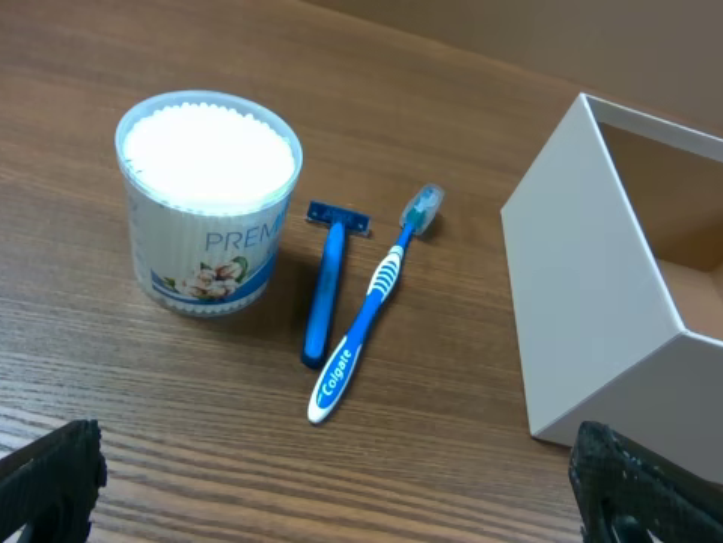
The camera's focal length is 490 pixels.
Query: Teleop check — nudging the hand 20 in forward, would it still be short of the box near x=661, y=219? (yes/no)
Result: No
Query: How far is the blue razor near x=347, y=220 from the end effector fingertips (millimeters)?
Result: Close to 229 mm.
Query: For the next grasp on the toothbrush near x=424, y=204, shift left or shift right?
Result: Looks like right.
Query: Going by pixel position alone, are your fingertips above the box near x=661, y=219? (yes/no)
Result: No.
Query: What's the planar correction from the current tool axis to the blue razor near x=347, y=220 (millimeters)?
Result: The alignment correction needed for the blue razor near x=347, y=220 in the end effector's frame is 4 mm to the right and 36 mm down.
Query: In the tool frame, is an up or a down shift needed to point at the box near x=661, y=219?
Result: To aim directly at the box near x=661, y=219, the end effector must shift, in its own frame, down.
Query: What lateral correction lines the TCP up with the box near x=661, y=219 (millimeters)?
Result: Roughly 236 mm to the right.
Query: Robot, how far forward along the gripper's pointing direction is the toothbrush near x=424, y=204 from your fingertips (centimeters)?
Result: Close to 23.7 cm.
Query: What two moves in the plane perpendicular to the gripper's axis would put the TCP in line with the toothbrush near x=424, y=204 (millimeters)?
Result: It's 54 mm to the right and 29 mm down in the gripper's frame.
